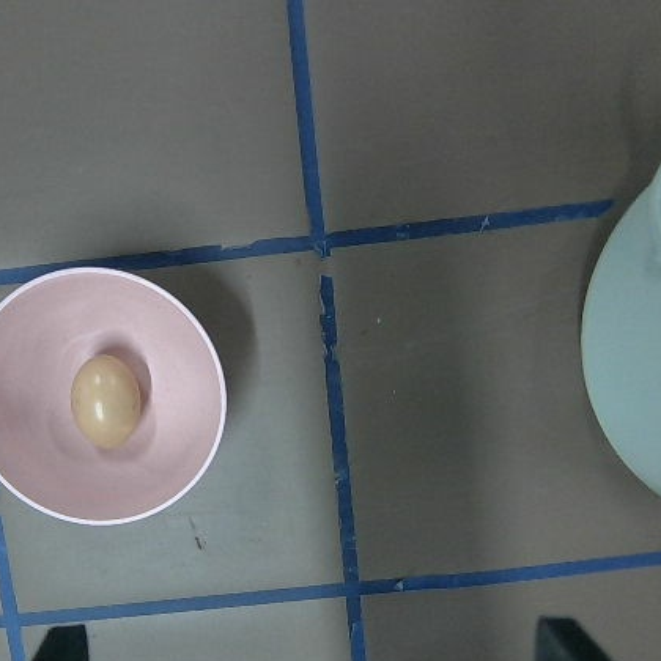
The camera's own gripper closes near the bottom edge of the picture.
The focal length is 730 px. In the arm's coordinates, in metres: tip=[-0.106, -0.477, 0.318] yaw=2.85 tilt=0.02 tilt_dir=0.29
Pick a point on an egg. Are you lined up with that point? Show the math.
Egg: at (104, 389)
Spot straight below the gripper: (281, 405)
Gap right in the picture ≈ -0.107 m
Gap up in the picture ≈ 0.019 m
Picture right, in the arm's axes = (cos(yaw), sin(yaw)) = (cos(2.85), sin(2.85)) = (-0.958, 0.287)
Picture up, in the arm's axes = (-sin(yaw), cos(yaw)) = (-0.287, -0.958)
Move = gap right · picture right + gap up · picture up = -0.107 · (-0.958, 0.287) + 0.019 · (-0.287, -0.958) = (0.097, -0.049) m
Target = tip + move = (-0.106, -0.477) + (0.097, -0.049) = (-0.009, -0.526) m
Length of the move = √(0.097² + (-0.049)²) = 0.109 m
Lined up (within 0.02 m)? 0.109 ≥ 0.02, so no
